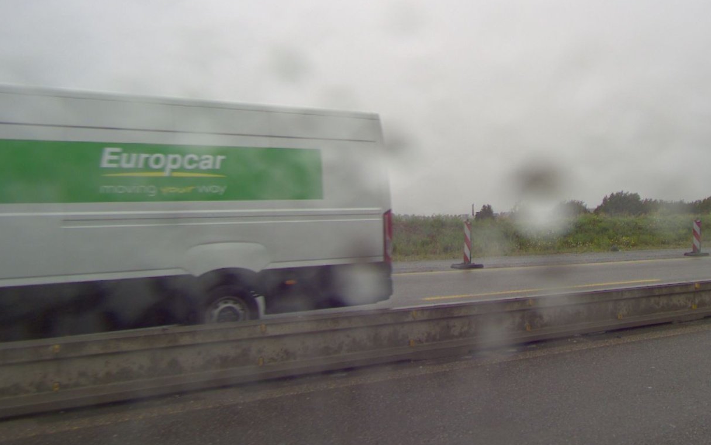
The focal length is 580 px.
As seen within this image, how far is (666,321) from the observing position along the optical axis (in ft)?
24.3

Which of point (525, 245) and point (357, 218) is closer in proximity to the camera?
point (357, 218)

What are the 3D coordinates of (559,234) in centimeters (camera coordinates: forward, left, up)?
(2639, -967, -57)

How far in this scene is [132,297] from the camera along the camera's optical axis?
578 centimetres

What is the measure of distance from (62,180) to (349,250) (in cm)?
292

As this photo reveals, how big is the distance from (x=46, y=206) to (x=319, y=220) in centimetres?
261

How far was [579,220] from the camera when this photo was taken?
28238mm

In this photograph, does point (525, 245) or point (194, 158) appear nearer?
point (194, 158)

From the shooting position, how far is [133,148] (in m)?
5.81

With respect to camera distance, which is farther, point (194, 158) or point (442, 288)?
point (442, 288)

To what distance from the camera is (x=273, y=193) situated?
6360mm

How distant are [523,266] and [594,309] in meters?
7.11

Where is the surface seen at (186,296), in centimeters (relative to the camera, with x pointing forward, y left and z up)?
(597, 167, -71)

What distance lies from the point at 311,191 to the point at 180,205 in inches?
55.0

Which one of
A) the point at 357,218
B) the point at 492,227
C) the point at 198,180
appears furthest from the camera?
the point at 492,227

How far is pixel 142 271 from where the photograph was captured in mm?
5794

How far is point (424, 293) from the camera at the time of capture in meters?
7.10

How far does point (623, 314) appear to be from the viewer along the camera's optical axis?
7027 mm

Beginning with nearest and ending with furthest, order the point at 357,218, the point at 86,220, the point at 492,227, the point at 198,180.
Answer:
the point at 86,220 → the point at 198,180 → the point at 357,218 → the point at 492,227

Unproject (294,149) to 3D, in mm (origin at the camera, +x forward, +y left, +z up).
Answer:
(6509, 667, 779)

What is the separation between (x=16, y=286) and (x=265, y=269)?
2.20 m

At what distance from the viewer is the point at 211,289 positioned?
19.7 feet

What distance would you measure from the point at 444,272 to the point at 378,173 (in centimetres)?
149
